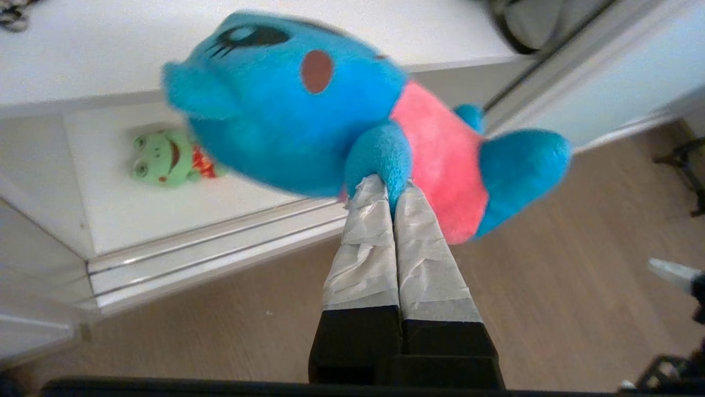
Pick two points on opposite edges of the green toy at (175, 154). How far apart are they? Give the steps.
Real size ≈ 11.5 cm
Edges: (170, 129), (181, 184)
Size in pixels = √((181 − 170)² + (184 − 129)²) = 56 px
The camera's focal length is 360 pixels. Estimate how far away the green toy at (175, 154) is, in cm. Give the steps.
Depth = focal length × real size ÷ size in pixels = 360 × 11.5 ÷ 56 = 73.9 cm
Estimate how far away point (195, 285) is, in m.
0.773
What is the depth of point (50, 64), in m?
0.310
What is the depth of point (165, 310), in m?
0.740
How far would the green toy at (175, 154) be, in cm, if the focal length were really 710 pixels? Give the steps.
Depth = focal length × real size ÷ size in pixels = 710 × 11.5 ÷ 56 = 145.8 cm
